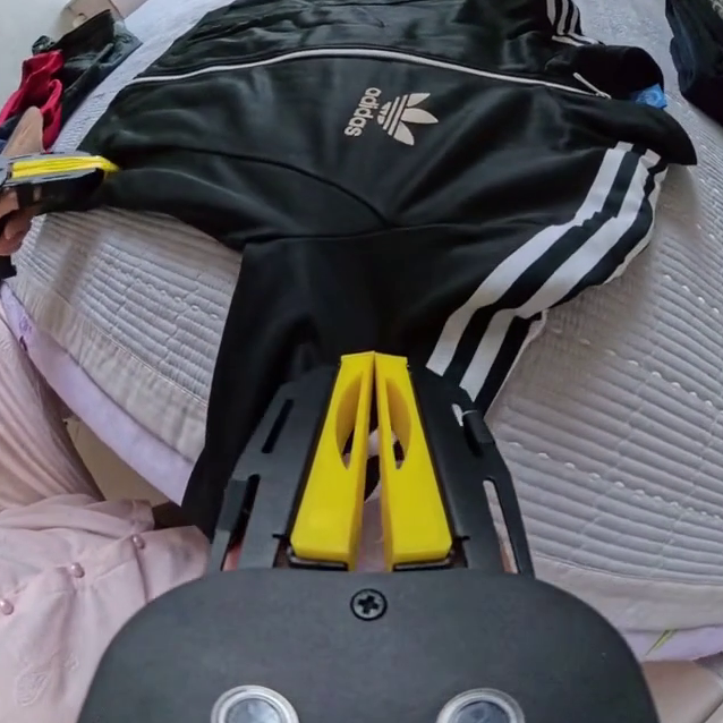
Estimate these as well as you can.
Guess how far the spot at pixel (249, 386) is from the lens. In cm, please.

Around 17.3 centimeters.

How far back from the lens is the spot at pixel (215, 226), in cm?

Around 19.4 centimeters.

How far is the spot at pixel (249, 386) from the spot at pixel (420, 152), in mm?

Around 178 millimeters.

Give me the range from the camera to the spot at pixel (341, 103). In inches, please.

Around 7.6 inches.

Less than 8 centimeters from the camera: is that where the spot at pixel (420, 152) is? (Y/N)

N.

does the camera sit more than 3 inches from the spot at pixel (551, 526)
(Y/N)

Y.

